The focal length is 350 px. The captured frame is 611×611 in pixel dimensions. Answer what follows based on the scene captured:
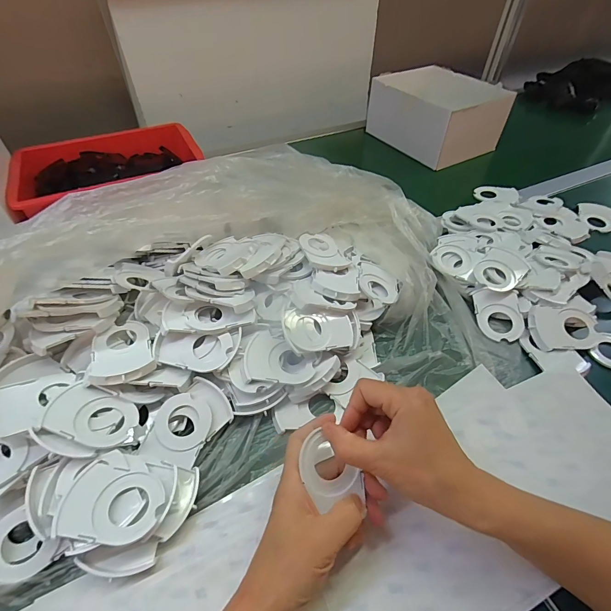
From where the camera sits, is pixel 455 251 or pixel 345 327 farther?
pixel 455 251

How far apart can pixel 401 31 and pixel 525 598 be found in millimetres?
1339

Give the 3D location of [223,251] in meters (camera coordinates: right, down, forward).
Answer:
(-0.105, -0.069, 0.443)

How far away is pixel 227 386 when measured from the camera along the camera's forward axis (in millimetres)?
370

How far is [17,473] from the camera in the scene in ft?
0.98

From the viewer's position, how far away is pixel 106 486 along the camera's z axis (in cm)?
28.9

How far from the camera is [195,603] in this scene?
266 mm

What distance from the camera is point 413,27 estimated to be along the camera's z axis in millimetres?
1043

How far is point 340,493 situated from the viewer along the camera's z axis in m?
0.28

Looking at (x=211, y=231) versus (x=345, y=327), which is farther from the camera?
(x=211, y=231)

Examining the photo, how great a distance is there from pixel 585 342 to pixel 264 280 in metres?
0.40

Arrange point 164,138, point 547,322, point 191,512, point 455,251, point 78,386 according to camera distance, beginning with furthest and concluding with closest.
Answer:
point 164,138 → point 455,251 → point 547,322 → point 78,386 → point 191,512

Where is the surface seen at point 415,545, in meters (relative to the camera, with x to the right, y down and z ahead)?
(0.091, 0.199, 0.287)

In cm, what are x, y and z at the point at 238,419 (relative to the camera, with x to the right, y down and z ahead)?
(-7.0, 12.0, 36.2)

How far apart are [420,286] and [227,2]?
99.3cm

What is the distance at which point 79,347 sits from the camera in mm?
378

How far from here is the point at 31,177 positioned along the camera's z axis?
23.80 inches

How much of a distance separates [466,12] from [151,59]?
86.2cm

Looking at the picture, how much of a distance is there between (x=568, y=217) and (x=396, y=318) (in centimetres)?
40.6

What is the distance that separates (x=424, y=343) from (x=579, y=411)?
16.9cm

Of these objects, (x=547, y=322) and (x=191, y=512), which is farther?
(x=547, y=322)

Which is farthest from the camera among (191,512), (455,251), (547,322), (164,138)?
(164,138)

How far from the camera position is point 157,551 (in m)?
0.29
